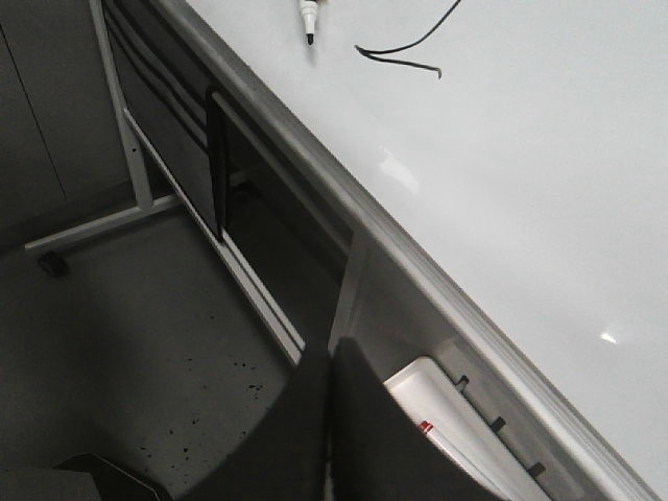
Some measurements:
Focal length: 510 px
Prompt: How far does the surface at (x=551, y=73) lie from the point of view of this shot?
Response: approximately 304 millimetres

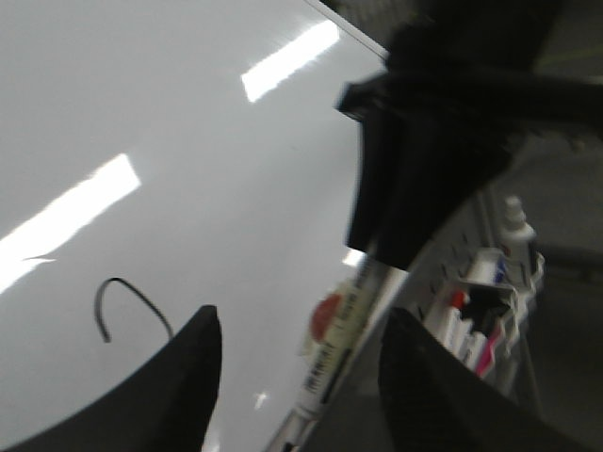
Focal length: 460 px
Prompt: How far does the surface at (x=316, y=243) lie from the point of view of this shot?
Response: approximately 384 millimetres

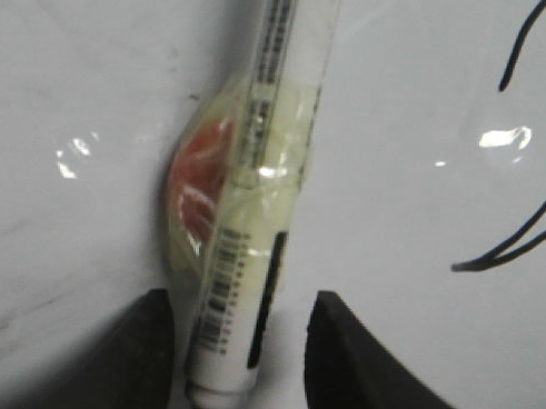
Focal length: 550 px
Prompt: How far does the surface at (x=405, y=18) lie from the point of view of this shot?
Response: approximately 133 millimetres

